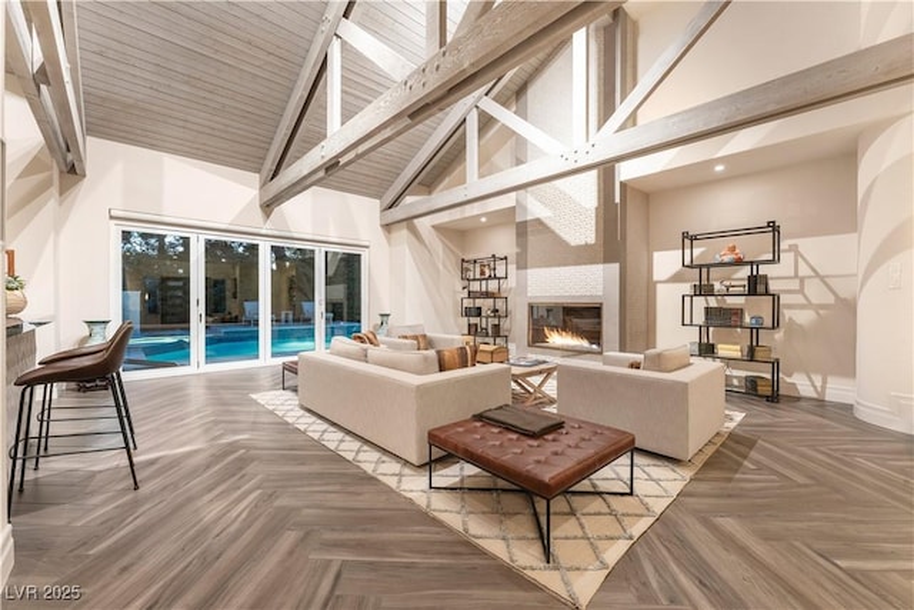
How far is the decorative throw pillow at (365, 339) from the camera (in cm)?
462.5
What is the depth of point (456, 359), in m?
2.919
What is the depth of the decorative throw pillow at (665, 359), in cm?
275.6
